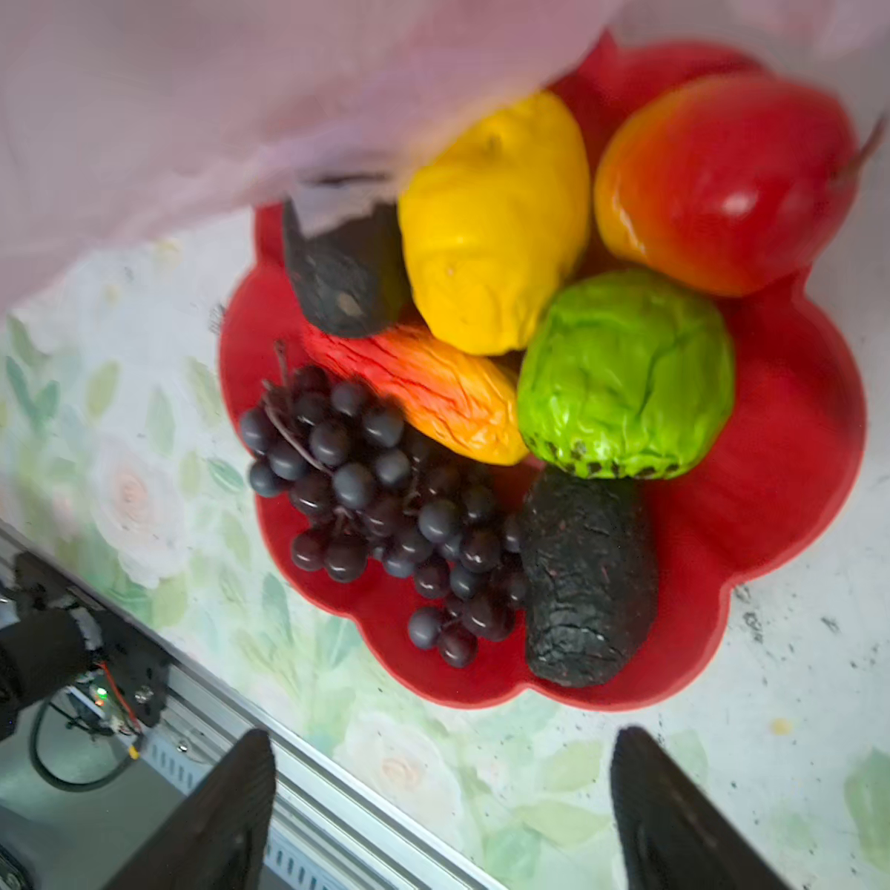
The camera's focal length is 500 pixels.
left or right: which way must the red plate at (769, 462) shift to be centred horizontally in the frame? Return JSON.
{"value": "left"}
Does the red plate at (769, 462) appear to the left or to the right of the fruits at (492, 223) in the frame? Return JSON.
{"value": "right"}
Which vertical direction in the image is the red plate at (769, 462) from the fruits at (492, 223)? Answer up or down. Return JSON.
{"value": "down"}
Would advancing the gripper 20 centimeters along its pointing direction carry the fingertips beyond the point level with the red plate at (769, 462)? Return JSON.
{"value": true}
